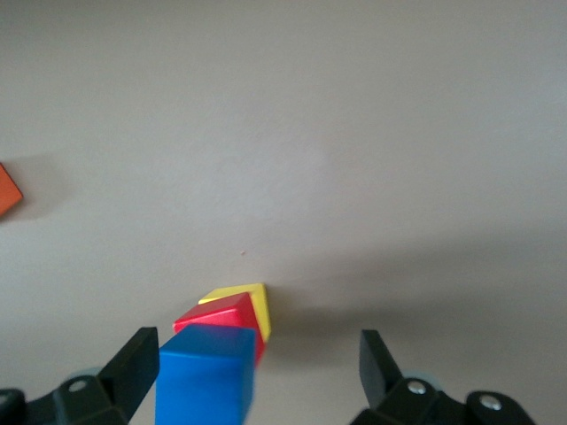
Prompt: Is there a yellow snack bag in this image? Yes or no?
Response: no

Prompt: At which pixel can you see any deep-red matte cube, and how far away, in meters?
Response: (220, 316), 0.231 m

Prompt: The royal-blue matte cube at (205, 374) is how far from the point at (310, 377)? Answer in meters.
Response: about 0.181 m

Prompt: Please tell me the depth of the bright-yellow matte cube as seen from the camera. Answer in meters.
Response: about 0.292 m

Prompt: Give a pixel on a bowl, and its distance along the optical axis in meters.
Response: I can't see the bowl here.

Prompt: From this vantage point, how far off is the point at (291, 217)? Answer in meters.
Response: about 0.330 m

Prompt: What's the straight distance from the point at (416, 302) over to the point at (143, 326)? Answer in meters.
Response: about 0.270 m

